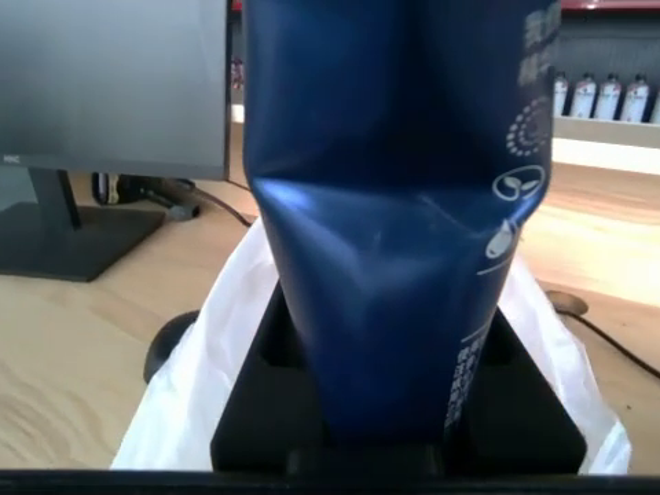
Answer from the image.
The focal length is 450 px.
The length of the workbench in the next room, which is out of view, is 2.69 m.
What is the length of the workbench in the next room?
The workbench in the next room is 2.69 m long.
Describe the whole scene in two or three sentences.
A shiny dark blue package with pale printing and icons fills the middle of the view, in front of a black object and some white, thin, crinkled material on a light wooden surface. A monitor on a black stand is at the left, with cables behind it. Several similar bottles stand on a shelf at the upper right.
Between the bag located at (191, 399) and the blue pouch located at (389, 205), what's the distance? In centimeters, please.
about 22.1 cm
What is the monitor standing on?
The monitor is standing on a light wooden surface.
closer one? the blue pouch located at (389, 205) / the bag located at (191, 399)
the blue pouch
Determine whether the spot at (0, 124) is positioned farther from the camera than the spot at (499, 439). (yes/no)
yes
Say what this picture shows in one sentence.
It shows a close view of a dark blue package above a wooden desk, with a monitor to the left and bottles on a shelf in the background.
